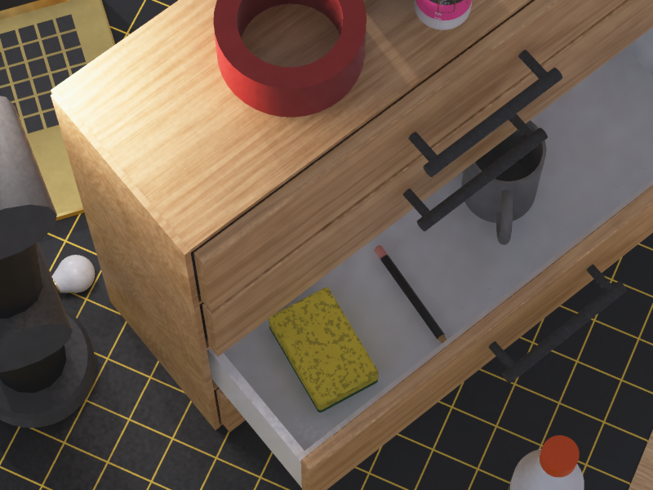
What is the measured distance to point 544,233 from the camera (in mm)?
1804

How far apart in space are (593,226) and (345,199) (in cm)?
26.9

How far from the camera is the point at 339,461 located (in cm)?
166.8

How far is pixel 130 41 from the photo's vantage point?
1.505 meters

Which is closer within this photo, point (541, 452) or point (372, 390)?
point (541, 452)

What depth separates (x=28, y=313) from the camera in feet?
5.434

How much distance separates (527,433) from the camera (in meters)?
1.861

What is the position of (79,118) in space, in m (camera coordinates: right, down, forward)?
(-0.179, -0.092, 1.481)

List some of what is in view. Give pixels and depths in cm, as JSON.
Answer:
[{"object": "bulb", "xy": [73, 274], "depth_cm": 188.0}, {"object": "pencil", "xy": [410, 293], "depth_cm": 177.5}]

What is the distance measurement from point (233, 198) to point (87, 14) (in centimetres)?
60.0

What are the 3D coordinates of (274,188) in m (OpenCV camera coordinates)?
(-0.037, -0.041, 1.464)

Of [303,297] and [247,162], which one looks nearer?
[247,162]

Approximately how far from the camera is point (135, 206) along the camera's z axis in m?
1.482

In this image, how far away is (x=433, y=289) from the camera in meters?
1.785

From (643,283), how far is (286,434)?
1.432 ft

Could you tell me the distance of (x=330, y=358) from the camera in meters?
1.736

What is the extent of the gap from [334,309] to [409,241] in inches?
4.00

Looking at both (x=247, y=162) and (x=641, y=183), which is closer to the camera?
(x=247, y=162)
